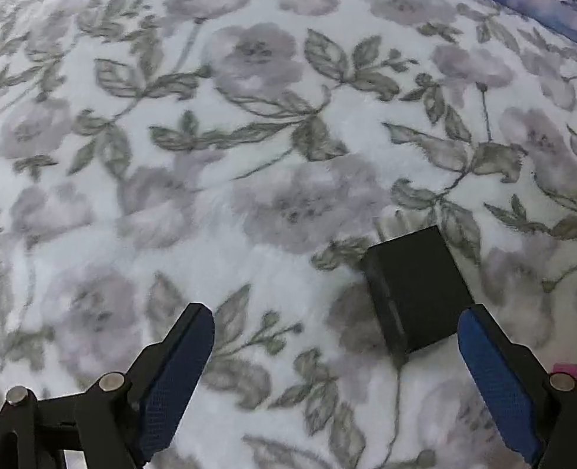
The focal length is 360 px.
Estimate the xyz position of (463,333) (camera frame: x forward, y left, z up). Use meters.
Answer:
(0.107, -0.057, -0.034)

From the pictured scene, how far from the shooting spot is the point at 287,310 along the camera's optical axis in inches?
6.85

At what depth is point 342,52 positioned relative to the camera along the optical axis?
8.61 inches

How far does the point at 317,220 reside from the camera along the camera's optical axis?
0.611ft

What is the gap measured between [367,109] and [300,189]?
0.223ft

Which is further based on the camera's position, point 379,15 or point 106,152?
point 379,15

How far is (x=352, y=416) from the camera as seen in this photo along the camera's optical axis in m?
0.159

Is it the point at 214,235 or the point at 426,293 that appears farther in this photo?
the point at 214,235

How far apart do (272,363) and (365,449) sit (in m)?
0.064

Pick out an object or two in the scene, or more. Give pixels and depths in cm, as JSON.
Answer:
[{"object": "black box", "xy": [417, 296], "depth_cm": 14.8}]

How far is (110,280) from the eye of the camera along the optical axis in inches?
6.90

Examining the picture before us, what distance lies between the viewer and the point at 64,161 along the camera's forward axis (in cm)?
19.7

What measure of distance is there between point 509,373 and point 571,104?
260 millimetres

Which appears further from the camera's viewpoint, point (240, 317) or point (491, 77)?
point (491, 77)

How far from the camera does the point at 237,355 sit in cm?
16.8

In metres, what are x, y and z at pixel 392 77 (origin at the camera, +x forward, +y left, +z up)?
(0.212, -0.066, 0.102)

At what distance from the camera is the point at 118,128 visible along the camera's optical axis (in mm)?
203

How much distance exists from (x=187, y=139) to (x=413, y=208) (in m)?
0.134
